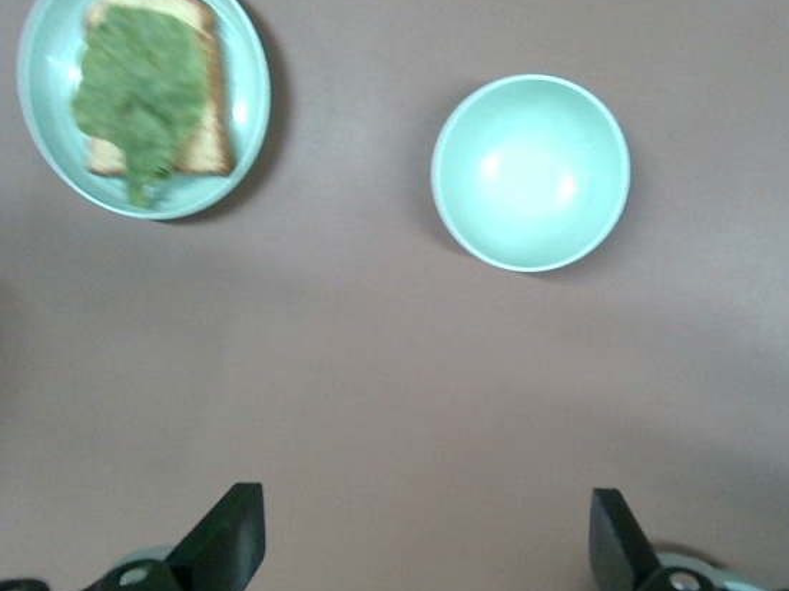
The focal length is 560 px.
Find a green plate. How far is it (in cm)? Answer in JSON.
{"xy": [47, 100], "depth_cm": 44.3}
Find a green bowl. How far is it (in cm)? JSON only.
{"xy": [533, 172], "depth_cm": 43.1}
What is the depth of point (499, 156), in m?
0.430
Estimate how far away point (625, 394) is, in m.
0.458
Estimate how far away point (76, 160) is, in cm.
45.1
